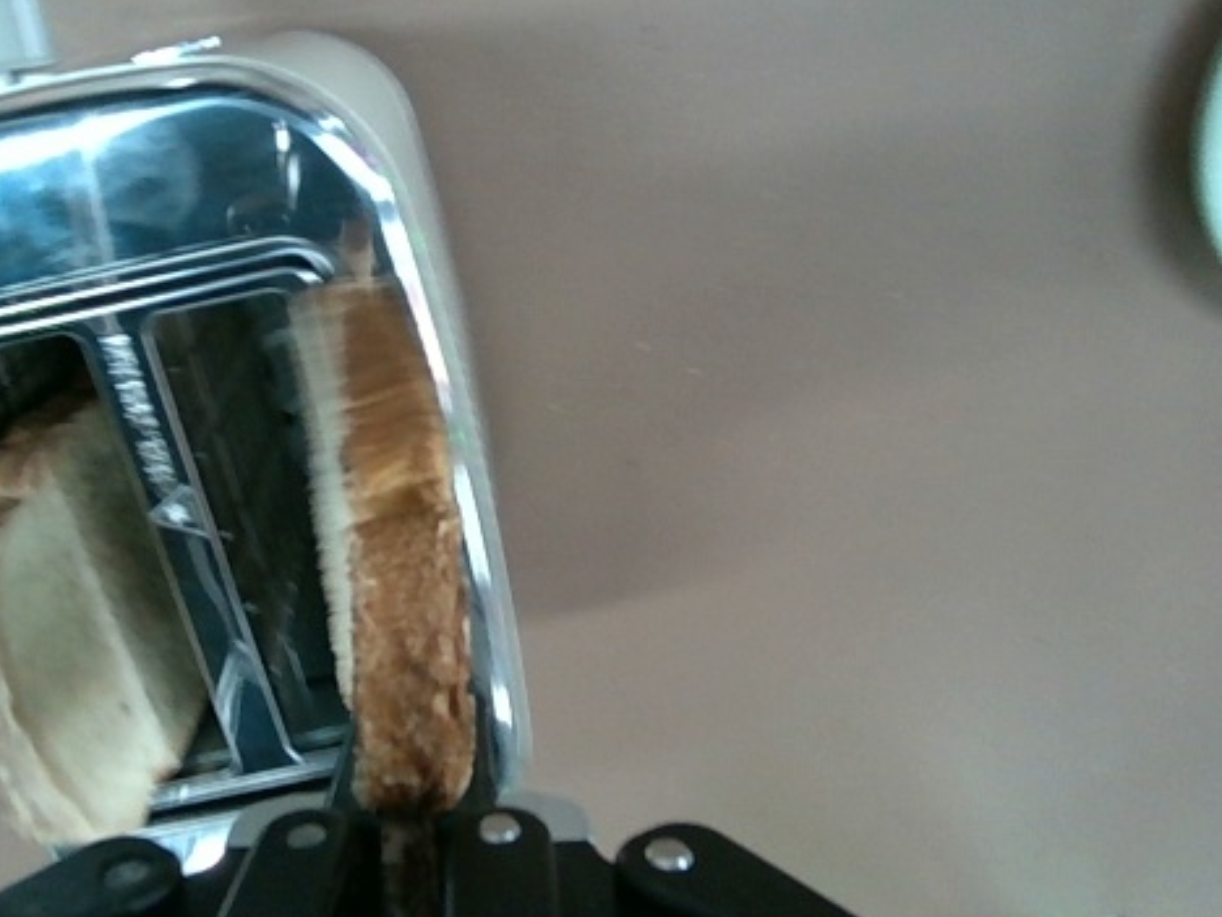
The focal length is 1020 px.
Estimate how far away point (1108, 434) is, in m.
0.481
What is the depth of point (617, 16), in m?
0.397
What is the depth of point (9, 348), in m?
0.265
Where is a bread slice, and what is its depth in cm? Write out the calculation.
Pixel: (385, 502)
Edge pixels: (351, 281), (429, 811)
Size in the image = √((429 − 351)² + (811 − 281)²) = 536 px
True size ≈ 7.6 cm
Distance from the camera = focal length × true size ÷ size in the image = 1020 × 7.6 ÷ 536 = 14.5 cm
